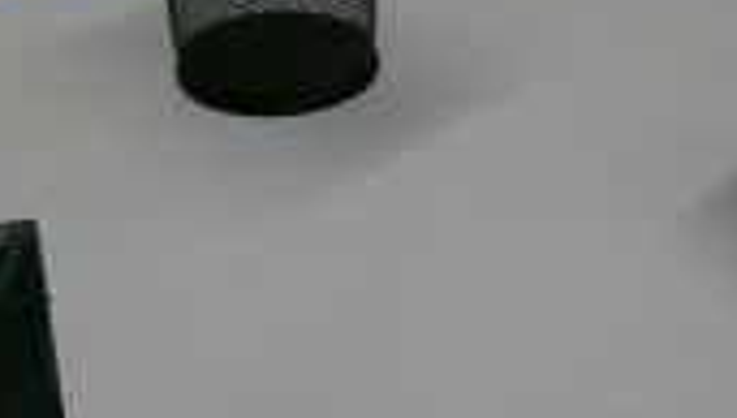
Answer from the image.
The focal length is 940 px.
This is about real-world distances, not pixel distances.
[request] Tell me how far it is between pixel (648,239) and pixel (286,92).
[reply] ~14.8 centimeters
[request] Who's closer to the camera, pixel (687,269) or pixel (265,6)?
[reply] Pixel (687,269)
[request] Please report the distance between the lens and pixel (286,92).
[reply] ~36.2 centimeters
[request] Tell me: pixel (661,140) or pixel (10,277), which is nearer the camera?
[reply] Pixel (10,277)
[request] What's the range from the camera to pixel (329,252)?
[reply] ~29.7 centimeters
